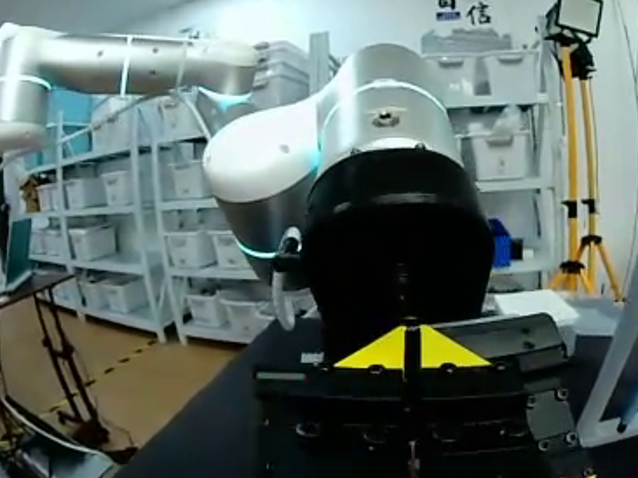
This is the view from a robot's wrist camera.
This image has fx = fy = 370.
**What's the depth to the spot at x=175, y=407 (m)? A rough figure will do.**
I'd say 1.7m.

**Between the spot at x=236, y=58 and the spot at x=624, y=344, which is further from where the shot was taken?**
The farther one is the spot at x=236, y=58.

**How far away from the viewer does the spot at x=363, y=54 sit (m)? A rough figure will do.**
0.3m or so.

**How much distance separates the camera from the spot at x=542, y=246 (m)? A rough figure will do.**
The spot at x=542, y=246 sits about 1.8m away.

**distance from camera to the spot at x=114, y=339 (m)? A rough figure will do.**
Roughly 2.5m from the viewpoint.

**I'd like the distance from the camera to the spot at x=529, y=32. (in m) A rough figure will do.**
It's roughly 1.8m from the lens.

